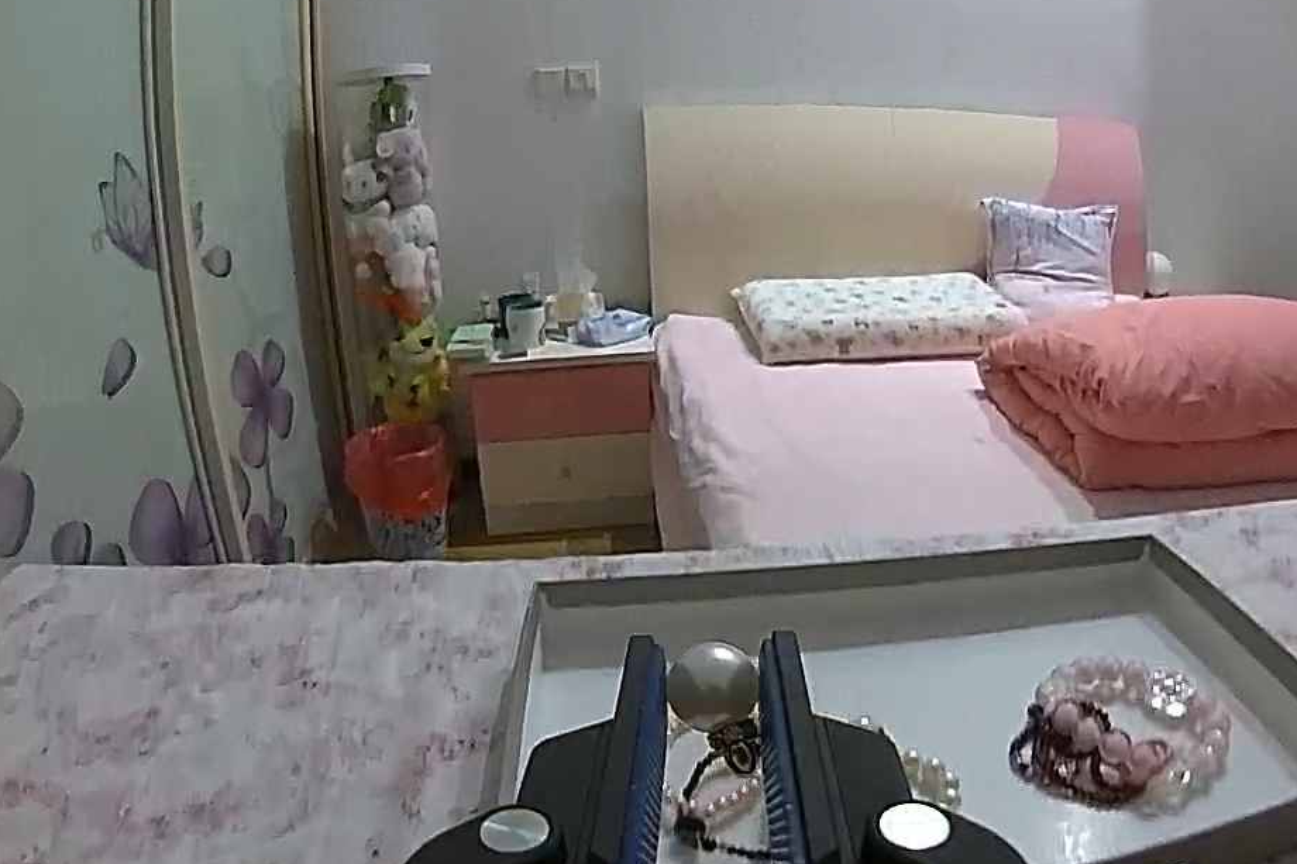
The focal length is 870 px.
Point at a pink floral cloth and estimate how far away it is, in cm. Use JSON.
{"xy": [107, 746], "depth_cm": 31.3}
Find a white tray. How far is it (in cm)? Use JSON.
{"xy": [938, 650], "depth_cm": 39.9}
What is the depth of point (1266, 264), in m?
2.569
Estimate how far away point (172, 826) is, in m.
0.273
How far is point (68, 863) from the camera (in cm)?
24.2
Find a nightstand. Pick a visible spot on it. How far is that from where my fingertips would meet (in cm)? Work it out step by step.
Where the fingertips would meet: at (710, 670), depth ≈ 13.1 cm
Nightstand: at (561, 422), depth ≈ 208.9 cm
Ahead = object depth − fingertip depth = 208.9 − 13.1 = 195.8 cm
Right of the fingertips ≈ -36.4 cm
Down from the fingertips ≈ -8.7 cm
Straight-line distance = √(ahead² + right² + down²) = √(195.8² + (-36.4)² + (-8.7)²) = 199.3 cm
